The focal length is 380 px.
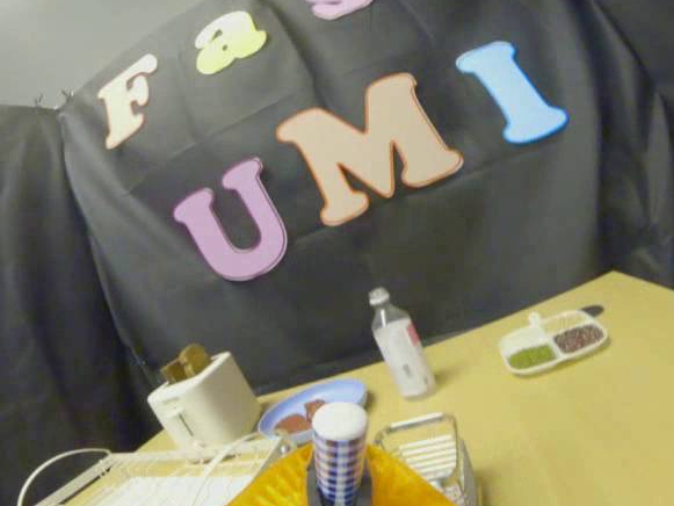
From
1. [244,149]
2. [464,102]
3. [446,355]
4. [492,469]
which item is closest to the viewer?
[492,469]

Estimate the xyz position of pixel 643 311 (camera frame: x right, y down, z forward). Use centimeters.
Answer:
(47.7, 8.6, 44.4)

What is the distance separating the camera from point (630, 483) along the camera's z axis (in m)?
0.18

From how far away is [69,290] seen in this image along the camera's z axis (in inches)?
35.74

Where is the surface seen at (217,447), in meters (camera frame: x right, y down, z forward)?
(-0.197, 0.352, 0.514)

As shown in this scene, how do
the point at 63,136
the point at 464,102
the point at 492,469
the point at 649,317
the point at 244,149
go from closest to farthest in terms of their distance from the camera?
the point at 492,469
the point at 649,317
the point at 464,102
the point at 244,149
the point at 63,136

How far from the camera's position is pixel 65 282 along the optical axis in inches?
35.76

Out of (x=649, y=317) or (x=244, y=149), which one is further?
(x=244, y=149)

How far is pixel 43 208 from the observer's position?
0.93 metres

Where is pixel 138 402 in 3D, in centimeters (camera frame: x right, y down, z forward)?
(-59.3, 48.4, 92.9)

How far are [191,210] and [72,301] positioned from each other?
0.47m

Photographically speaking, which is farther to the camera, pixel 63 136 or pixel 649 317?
pixel 63 136

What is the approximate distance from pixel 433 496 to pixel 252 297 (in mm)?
939

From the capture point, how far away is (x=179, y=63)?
100.0cm

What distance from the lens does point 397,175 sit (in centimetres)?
85.0

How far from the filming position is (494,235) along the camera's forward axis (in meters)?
0.79

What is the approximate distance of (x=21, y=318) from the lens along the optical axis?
731 millimetres

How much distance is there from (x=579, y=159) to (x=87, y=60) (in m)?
1.72

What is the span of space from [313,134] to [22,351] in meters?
0.98

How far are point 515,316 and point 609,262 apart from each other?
285 mm

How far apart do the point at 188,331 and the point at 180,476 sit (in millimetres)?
588

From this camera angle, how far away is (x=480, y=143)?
0.78 m

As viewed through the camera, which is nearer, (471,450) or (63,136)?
(471,450)
